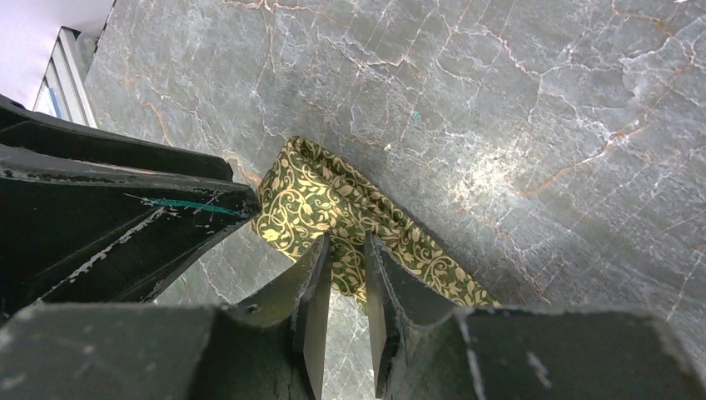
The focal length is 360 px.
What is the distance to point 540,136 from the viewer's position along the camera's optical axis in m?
0.128

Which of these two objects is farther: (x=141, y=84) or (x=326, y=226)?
(x=141, y=84)

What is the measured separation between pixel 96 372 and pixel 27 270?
0.330 feet

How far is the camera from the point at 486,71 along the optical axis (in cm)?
13.9

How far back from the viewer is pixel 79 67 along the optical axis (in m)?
0.376

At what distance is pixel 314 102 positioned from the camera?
0.619ft

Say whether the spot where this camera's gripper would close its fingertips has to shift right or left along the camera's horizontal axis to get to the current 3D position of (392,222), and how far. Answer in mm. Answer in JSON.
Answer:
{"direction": "right", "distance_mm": 19}

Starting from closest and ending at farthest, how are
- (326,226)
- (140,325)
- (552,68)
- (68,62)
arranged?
(140,325), (552,68), (326,226), (68,62)

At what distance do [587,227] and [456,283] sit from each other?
0.159 feet

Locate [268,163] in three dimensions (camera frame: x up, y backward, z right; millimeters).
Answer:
(22, -209, -48)

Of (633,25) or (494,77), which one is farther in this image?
(494,77)

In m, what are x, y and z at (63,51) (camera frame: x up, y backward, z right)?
(0.167, -0.397, -0.320)

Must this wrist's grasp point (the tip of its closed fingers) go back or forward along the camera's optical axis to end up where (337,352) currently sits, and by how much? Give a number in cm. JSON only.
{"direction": "forward", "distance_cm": 3.3}

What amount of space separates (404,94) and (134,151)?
0.117 m

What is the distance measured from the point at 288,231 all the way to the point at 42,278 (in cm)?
8.1

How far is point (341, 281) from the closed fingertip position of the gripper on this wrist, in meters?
0.018

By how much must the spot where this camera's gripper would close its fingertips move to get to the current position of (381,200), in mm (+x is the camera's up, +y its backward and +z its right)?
(17, -9, 15)

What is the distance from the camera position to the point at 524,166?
13.1cm

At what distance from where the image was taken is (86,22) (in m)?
0.396

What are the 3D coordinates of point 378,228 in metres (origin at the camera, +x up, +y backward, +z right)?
(-0.011, -0.146, 0.011)

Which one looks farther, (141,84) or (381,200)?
(141,84)

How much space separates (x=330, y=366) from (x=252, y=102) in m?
0.156

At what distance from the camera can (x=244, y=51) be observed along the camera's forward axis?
221 millimetres

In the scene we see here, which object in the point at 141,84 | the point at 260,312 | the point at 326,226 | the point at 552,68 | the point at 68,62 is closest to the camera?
the point at 260,312

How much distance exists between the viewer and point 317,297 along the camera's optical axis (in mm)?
93

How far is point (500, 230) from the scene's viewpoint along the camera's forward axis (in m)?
0.137

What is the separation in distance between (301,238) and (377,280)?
0.065 meters
